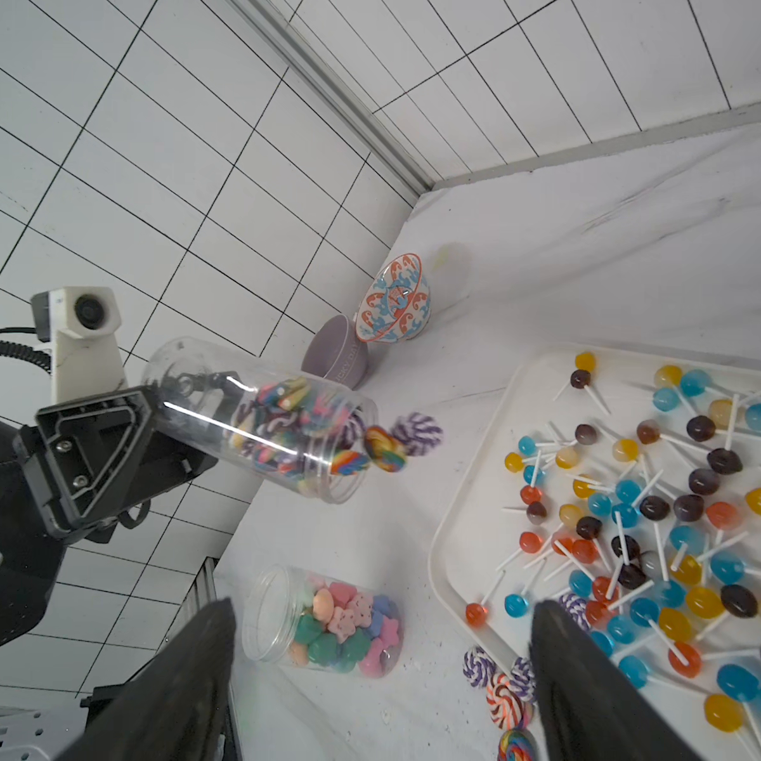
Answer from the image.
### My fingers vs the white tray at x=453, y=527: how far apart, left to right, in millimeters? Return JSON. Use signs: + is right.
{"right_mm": 62}

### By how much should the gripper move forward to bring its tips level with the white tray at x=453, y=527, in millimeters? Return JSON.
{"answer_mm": 218}

